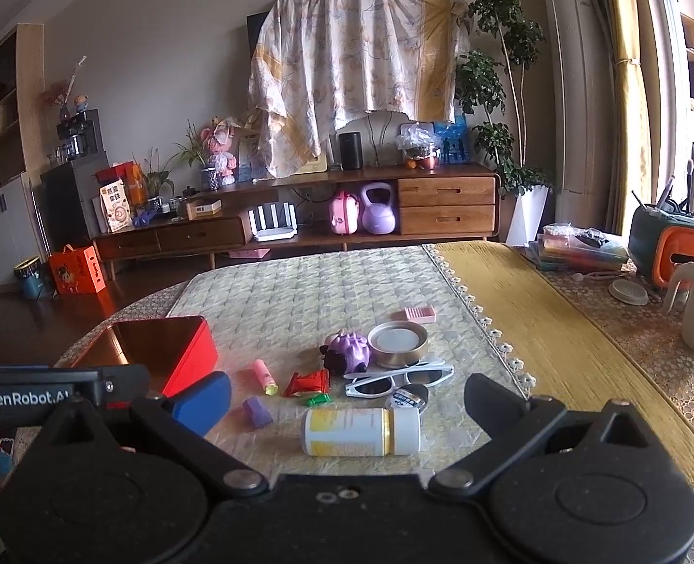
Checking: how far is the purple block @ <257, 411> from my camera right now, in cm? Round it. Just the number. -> 36
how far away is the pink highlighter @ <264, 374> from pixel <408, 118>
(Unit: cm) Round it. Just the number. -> 171
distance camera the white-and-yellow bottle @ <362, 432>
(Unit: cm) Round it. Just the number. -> 28
